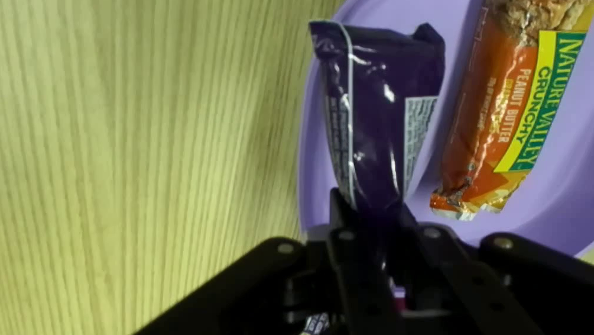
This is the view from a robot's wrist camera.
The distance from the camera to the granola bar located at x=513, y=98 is 0.204 metres.
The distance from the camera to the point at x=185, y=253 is 0.255 metres.
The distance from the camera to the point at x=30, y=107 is 0.200 metres.
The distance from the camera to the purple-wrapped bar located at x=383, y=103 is 0.118 metres.
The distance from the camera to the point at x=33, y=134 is 0.206 metres.
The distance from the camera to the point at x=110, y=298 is 0.265 metres.
